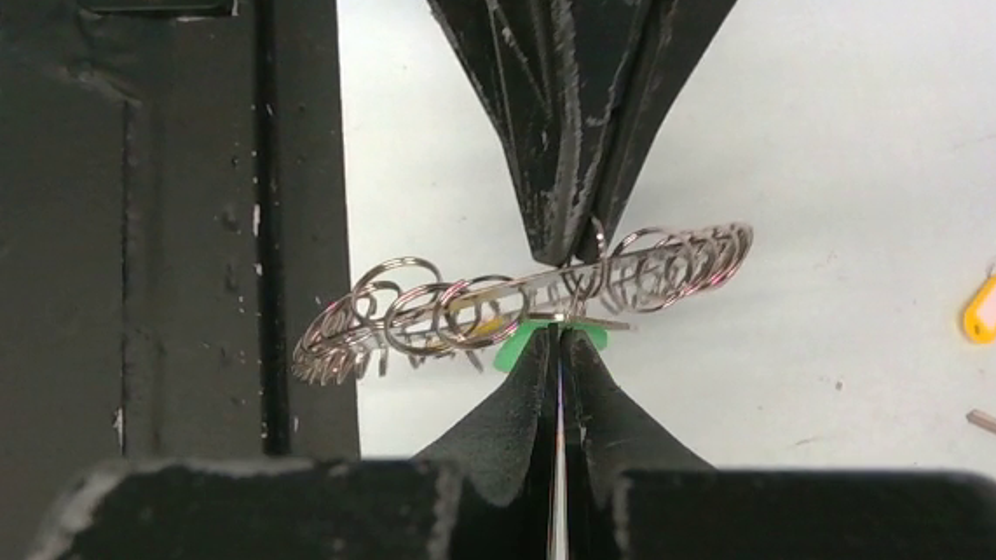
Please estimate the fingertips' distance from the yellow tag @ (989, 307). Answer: 33.1 cm away.
